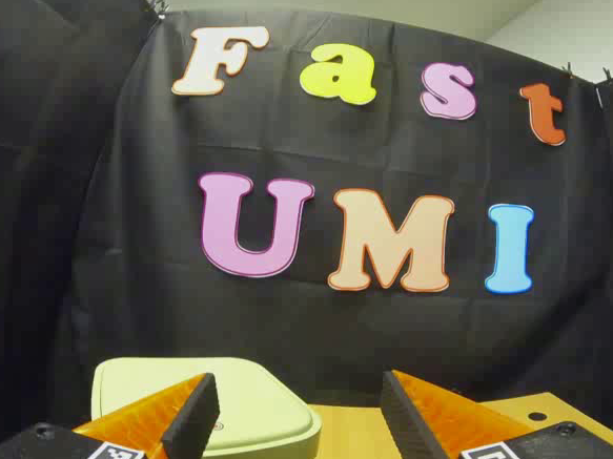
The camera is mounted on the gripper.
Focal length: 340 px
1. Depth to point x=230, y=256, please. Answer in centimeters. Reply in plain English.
The distance between the lens and point x=230, y=256 is 80 cm.
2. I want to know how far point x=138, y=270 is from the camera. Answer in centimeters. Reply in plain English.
Seen from the camera, point x=138, y=270 lies at a depth of 79 cm.
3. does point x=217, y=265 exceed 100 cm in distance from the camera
no
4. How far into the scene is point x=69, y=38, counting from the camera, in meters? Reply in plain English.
In this image, the depth of point x=69, y=38 is roughly 0.52 m.
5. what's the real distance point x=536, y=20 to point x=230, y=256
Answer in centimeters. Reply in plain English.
Point x=536, y=20 and point x=230, y=256 sit about 201 cm from each other.
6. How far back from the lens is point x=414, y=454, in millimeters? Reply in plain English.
Point x=414, y=454 appears at a camera distance of 90 mm.
